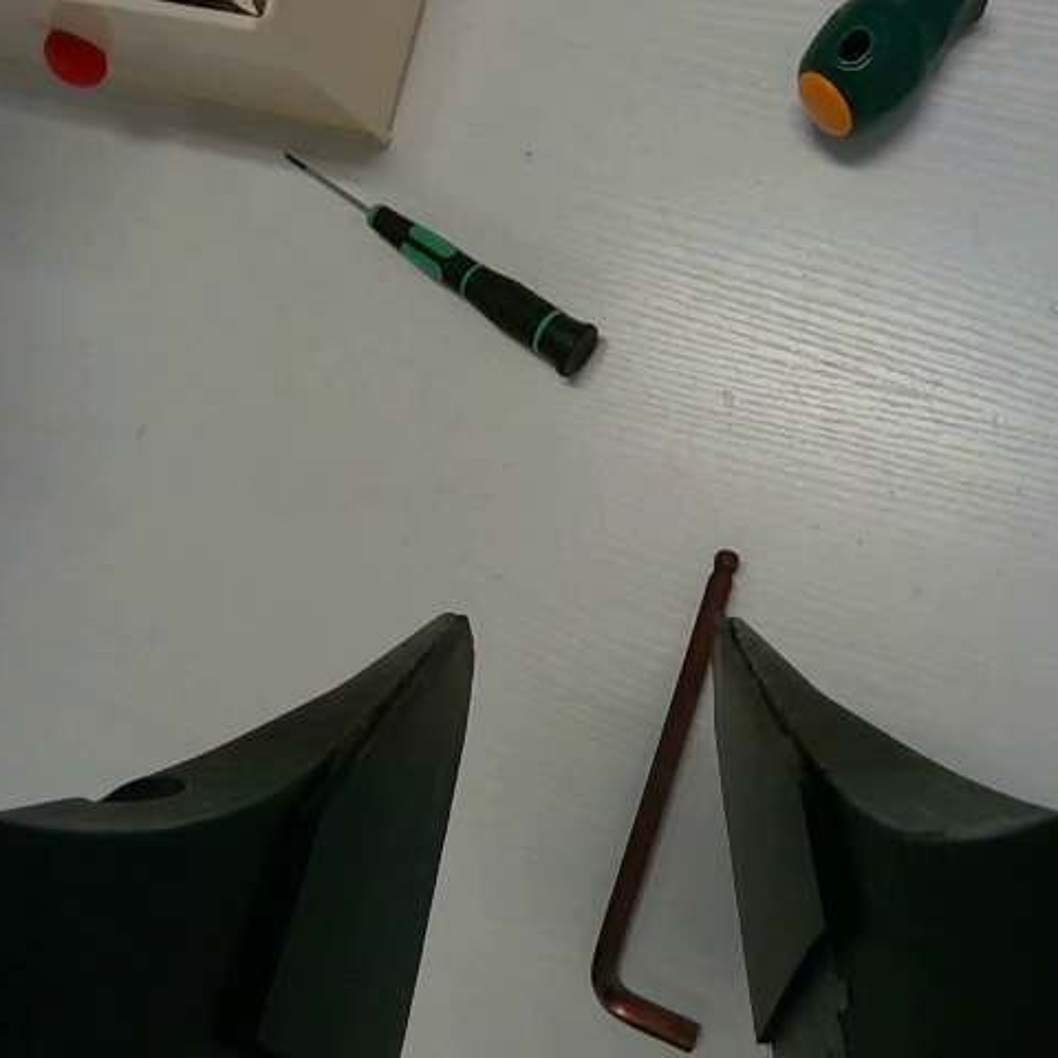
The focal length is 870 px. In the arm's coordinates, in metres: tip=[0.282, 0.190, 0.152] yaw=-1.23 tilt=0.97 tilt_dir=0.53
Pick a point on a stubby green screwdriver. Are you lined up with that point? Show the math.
Stubby green screwdriver: pixel (880, 49)
Spot straight below the gripper: (720, 617)
Offset right in the picture ≈ 0.051 m
Offset up in the picture ≈ 0.162 m
Picture right, in the arm's axes = (cos(yaw), sin(yaw)) = (cos(-1.23), sin(-1.23)) = (0.334, -0.942)
Picture up, in the arm's axes = (-sin(yaw), cos(yaw)) = (0.942, 0.334)
Move = offset right × picture right + offset up × picture up = 0.051 × (0.334, -0.942) + 0.162 × (0.942, 0.334) = (0.170, 0.006) m
New position = tip + move = (0.282, 0.190) + (0.170, 0.006) = (0.452, 0.196) m
Distance to move = √(0.170² + 0.006²) = 0.170 m
Lined up (within 0.02 m)? 0.170 ≥ 0.02, so no
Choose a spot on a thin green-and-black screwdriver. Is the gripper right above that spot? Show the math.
Thin green-and-black screwdriver: pixel (461, 276)
Spot straight below the gripper: (720, 617)
Offset right in the picture ≈ -0.088 m
Offset up in the picture ≈ 0.116 m
Picture right, in the arm's axes = (cos(yaw), sin(yaw)) = (cos(-1.23), sin(-1.23)) = (0.334, -0.942)
Picture up, in the arm's axes = (-sin(yaw), cos(yaw)) = (0.942, 0.334)
Move = offset right × picture right + offset up × picture up = -0.088 × (0.334, -0.942) + 0.116 × (0.942, 0.334) = (0.080, 0.122) m
New position = tip + move = (0.282, 0.190) + (0.080, 0.122) = (0.362, 0.312) m
Distance to move = √(0.080² + 0.122²) = 0.146 m
Lined up (within 0.02 m)? 0.146 ≥ 0.02, so no
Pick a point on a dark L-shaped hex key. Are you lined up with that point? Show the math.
Dark L-shaped hex key: pixel (655, 810)
Spot straight below the gripper: (720, 617)
Offset right in the picture ≈ -0.022 m
Offset up in the picture ≈ -0.064 m
Picture right, in the arm's axes = (cos(yaw), sin(yaw)) = (cos(-1.23), sin(-1.23)) = (0.334, -0.942)
Picture up, in the arm's axes = (-sin(yaw), cos(yaw)) = (0.942, 0.334)
Move = offset right × picture right + offset up × picture up = -0.022 × (0.334, -0.942) + (-0.064) × (0.942, 0.334) = (-0.068, -0.001) m
New position = tip + move = (0.282, 0.190) + (-0.068, -0.001) = (0.214, 0.189) m
Distance to move = √((-0.068)² + (-0.001)²) = 0.068 m
Lined up (within 0.02 m)? 0.068 ≥ 0.02, so no
